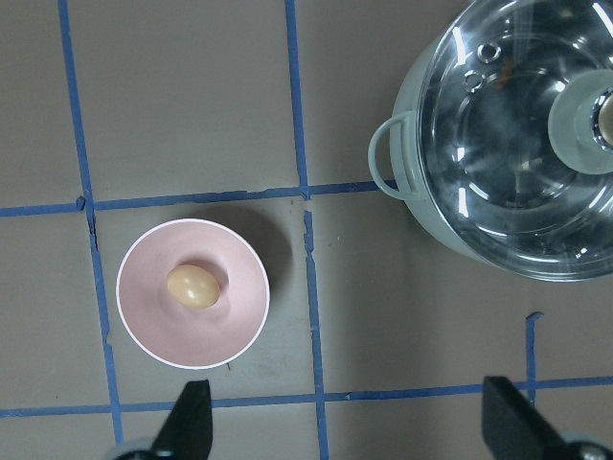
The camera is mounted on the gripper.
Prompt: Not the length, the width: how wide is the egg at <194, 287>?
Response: about 0.055 meters

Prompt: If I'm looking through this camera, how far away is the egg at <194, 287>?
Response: about 0.457 meters

